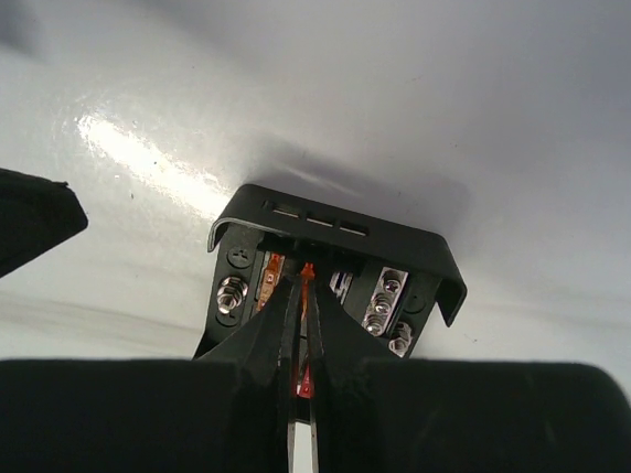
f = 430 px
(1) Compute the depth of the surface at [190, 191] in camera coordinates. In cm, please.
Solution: 16.8cm
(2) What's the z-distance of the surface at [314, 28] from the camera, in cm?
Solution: 13.7cm
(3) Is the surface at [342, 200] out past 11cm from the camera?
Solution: Yes
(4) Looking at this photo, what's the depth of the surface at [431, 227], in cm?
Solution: 16.9cm
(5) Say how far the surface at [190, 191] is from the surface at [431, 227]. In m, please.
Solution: 0.095m
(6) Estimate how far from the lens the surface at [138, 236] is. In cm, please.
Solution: 17.9cm
